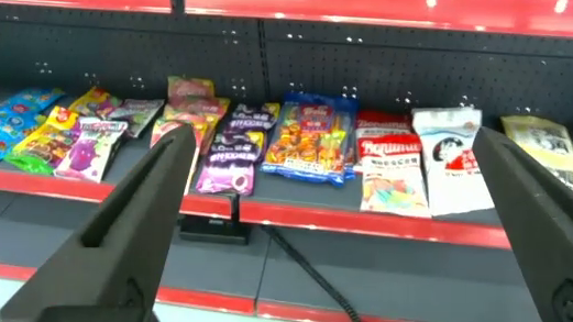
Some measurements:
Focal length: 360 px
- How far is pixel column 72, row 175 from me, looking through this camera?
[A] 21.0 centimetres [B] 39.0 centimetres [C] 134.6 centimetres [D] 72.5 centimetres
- [D]
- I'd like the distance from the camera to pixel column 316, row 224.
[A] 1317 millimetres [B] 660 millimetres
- [B]
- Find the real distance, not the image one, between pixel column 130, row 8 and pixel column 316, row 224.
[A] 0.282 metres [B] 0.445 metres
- [B]
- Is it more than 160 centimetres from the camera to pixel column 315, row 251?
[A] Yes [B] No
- [B]
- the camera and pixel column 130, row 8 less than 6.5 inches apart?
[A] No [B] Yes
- [A]
